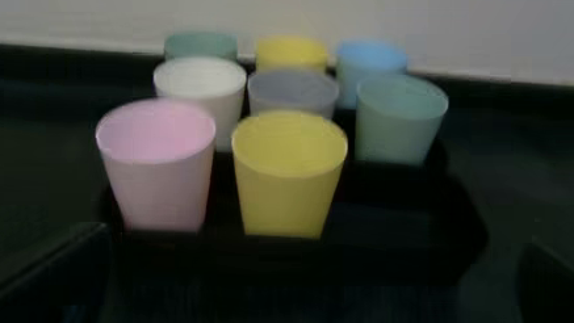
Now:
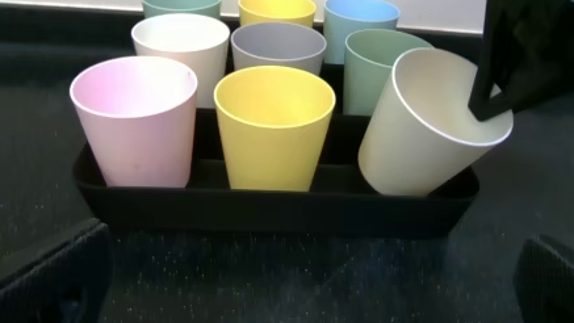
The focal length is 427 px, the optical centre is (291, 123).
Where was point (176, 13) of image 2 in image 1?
[195, 58]
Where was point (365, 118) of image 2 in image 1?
[376, 164]
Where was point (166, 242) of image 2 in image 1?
[181, 285]
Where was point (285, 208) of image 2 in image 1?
[298, 254]
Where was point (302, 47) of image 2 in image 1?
[315, 95]
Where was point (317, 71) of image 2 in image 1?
[330, 115]
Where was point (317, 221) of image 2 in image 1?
[328, 267]
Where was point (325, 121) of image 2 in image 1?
[337, 171]
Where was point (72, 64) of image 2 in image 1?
[92, 104]
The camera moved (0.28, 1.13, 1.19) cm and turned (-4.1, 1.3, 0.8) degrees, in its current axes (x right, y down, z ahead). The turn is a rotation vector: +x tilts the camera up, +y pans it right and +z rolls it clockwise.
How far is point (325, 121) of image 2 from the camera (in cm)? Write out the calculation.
Match in image 1: (337, 171)
Lens distortion: small
Without the rotation = (337, 171) rotated by (4.1, -1.3, -0.8) degrees = (327, 140)
Disparity in y = 140 - 121 = 19 px
Pixels from centre = 140 - 123 = 17 px
Depth = (focal length × move down - pixels from centre × move ahead) / disparity = (427 × 1.13 - 17 × 1.19) / 19 = (482.51 - 20.23) / 19 = 462.28 / 19 = 24.3 cm
